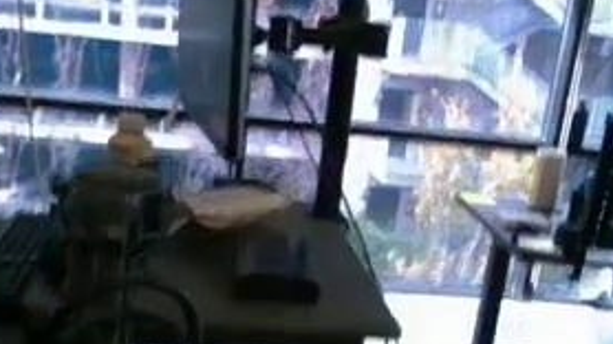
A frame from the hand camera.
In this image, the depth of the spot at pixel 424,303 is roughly 3.74 m.
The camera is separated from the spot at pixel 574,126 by 3.63 m.
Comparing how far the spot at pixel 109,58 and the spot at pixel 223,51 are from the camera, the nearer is the spot at pixel 223,51.
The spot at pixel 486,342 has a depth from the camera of 2.58 m.
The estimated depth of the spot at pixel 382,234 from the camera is 3.75 m.
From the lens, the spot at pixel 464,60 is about 3.64 m away.
